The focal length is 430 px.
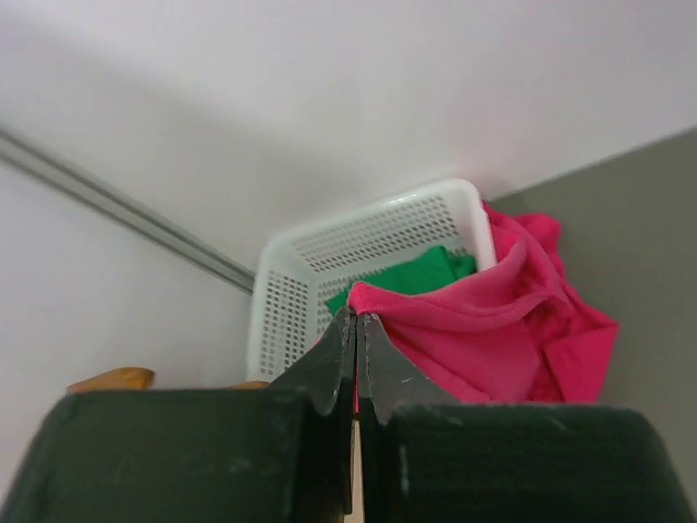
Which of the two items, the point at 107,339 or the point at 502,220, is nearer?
the point at 107,339

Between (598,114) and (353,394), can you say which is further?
(598,114)

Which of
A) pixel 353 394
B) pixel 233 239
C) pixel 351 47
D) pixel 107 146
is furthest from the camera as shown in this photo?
pixel 233 239

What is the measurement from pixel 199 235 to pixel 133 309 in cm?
15.8

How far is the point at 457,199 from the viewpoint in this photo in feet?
1.842

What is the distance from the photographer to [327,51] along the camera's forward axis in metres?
0.418

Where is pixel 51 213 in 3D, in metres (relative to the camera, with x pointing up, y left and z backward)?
(0.058, 0.355, -0.494)

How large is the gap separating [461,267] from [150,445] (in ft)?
1.824

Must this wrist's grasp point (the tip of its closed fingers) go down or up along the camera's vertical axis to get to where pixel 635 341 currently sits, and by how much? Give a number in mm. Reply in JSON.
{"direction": "down", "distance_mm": 70}

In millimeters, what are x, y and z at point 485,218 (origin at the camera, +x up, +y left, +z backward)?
(53, -158, -512)

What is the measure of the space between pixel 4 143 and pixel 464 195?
52.8cm

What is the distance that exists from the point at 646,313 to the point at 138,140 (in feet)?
2.022

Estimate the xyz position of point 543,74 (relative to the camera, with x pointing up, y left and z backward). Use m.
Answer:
(0.203, -0.206, -0.457)

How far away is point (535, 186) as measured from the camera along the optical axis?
61.3 centimetres

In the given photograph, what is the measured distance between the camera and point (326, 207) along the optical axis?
629 mm

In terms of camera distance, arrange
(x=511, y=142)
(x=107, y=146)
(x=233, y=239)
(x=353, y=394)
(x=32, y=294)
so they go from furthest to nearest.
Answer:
(x=233, y=239) → (x=511, y=142) → (x=107, y=146) → (x=32, y=294) → (x=353, y=394)

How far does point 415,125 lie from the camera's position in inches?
19.99

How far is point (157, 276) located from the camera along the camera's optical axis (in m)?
0.606

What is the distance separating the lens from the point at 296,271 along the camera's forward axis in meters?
0.714

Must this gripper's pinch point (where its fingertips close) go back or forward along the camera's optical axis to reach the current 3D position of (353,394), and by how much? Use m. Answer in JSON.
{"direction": "back", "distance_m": 0.071}

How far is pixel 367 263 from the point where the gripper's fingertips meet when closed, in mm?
544

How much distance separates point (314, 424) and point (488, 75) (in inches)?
19.28

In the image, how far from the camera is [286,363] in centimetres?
63.4

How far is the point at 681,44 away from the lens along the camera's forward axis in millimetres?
437

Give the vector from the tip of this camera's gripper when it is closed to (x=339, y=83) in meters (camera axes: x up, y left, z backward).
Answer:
(0.209, 0.017, -0.300)

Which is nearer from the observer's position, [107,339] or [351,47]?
[351,47]

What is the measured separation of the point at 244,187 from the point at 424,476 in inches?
22.86
